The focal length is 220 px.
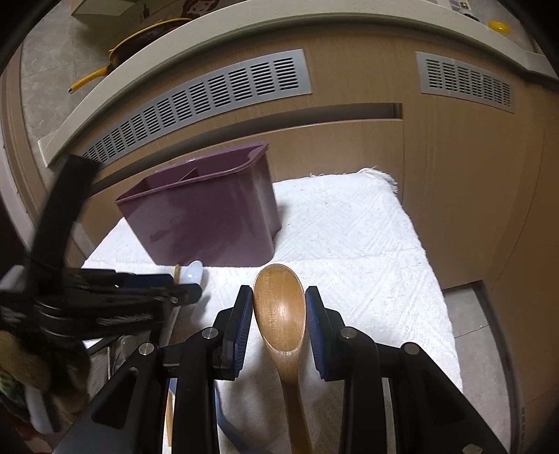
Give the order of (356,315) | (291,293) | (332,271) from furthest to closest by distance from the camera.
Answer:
1. (332,271)
2. (356,315)
3. (291,293)

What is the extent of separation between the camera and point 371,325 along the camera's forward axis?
0.140m

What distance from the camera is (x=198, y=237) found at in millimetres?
208

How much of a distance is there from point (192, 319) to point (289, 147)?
295 millimetres

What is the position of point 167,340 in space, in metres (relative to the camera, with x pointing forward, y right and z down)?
(0.163, -0.102, 0.096)

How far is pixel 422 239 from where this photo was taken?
418 millimetres

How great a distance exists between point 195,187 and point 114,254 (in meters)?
0.286

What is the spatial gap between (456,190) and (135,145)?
26.82 inches

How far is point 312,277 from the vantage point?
0.190 metres

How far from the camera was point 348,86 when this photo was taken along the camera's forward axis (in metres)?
0.262

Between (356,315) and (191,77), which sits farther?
(191,77)

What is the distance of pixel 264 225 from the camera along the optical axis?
0.200 m

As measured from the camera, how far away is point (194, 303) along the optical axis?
0.183 meters

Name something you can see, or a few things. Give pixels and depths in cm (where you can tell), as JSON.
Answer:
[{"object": "wooden spoon", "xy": [279, 307], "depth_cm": 10.3}, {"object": "yellow pan", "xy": [115, 52]}, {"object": "caddy", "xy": [210, 223], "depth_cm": 19.3}, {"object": "white towel", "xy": [349, 244], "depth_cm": 21.2}]

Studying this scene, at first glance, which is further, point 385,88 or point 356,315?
point 385,88

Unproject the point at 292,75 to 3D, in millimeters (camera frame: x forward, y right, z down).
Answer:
(263, 22, -247)

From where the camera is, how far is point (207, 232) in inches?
7.92

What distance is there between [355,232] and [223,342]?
0.631 feet
